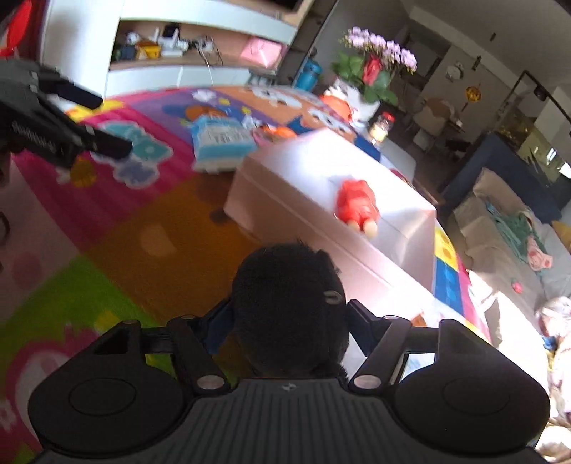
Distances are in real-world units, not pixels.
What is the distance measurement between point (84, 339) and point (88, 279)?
0.154ft

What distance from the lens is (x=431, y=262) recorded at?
23.1 centimetres

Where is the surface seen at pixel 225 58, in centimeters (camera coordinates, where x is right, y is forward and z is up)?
(-55.0, 184.4, 155.8)

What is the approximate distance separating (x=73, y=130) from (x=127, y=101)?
291 mm

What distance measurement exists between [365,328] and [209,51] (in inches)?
94.32

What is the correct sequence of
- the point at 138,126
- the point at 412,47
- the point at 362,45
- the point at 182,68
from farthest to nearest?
the point at 412,47 → the point at 182,68 → the point at 362,45 → the point at 138,126

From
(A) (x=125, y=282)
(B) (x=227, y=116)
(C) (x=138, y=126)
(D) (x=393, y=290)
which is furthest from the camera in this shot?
(B) (x=227, y=116)

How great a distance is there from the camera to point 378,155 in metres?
0.561

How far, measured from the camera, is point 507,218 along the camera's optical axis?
3.851 feet

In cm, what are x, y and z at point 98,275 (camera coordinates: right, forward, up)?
(-14.0, 15.7, -2.6)

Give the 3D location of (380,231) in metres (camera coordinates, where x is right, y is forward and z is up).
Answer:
(0.125, 0.349, 0.012)

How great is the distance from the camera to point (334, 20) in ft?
7.683

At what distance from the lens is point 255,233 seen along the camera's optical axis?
247 millimetres

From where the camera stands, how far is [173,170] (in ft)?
0.876

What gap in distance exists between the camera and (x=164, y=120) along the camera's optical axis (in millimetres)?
324

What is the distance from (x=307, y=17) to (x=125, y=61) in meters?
1.855

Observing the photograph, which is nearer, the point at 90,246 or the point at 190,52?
the point at 90,246

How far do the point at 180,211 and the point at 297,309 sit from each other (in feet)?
0.556

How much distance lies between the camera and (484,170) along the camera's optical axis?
154.3cm

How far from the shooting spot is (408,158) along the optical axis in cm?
125.2

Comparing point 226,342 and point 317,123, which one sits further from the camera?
point 317,123

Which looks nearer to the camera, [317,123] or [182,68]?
[317,123]

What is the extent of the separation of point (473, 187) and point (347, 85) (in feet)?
3.929
